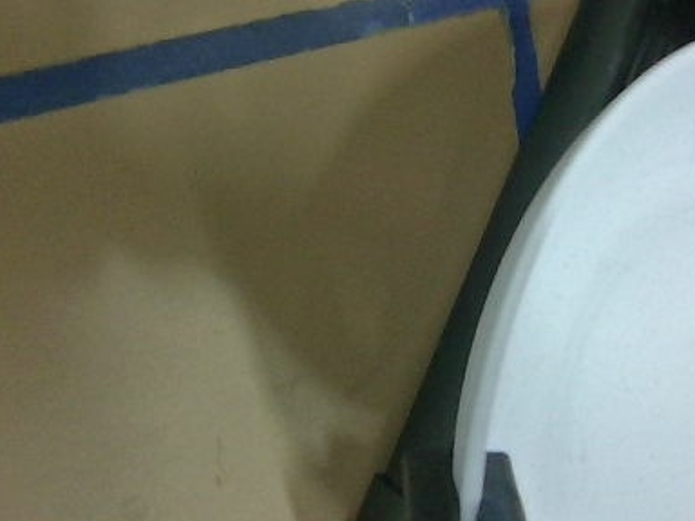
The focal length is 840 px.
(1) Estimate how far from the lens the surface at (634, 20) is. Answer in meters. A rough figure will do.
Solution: 0.22 m
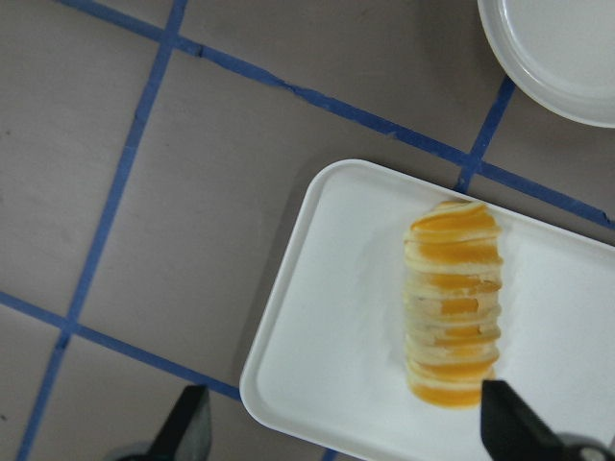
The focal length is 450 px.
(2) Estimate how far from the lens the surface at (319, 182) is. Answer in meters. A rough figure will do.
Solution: 0.32 m
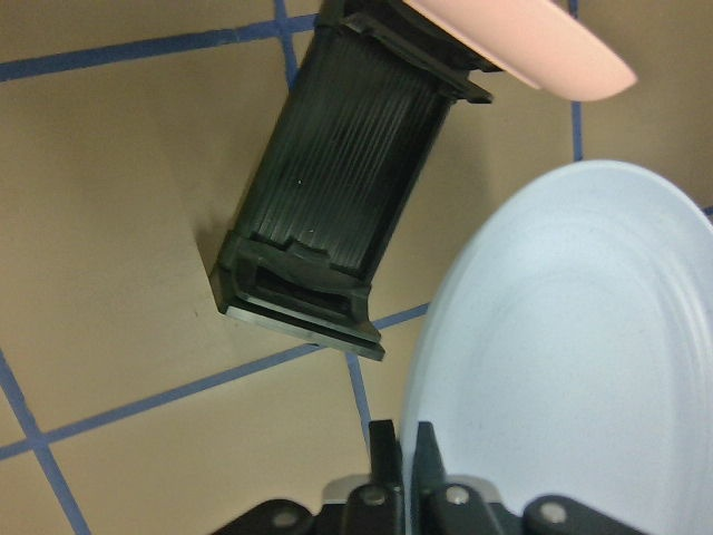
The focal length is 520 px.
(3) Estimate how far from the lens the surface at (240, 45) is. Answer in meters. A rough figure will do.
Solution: 0.34 m
